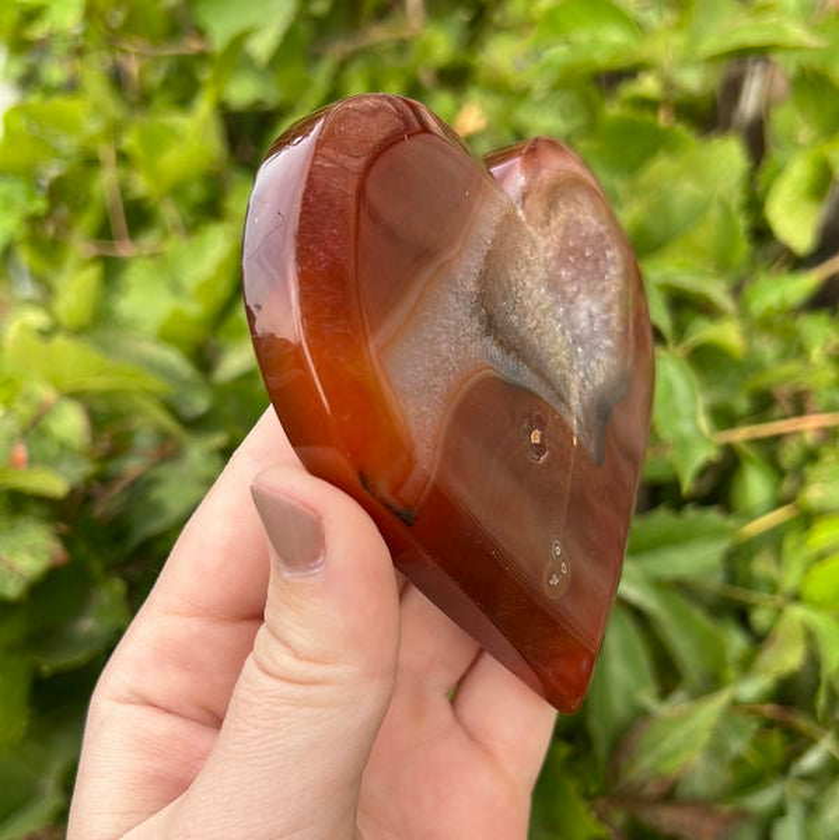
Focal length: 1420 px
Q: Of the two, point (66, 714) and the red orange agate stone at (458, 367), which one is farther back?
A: point (66, 714)
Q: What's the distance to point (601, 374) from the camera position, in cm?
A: 23.6
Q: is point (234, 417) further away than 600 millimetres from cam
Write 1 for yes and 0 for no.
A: 0
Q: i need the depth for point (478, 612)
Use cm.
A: 20.3
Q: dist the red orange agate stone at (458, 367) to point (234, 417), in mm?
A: 102
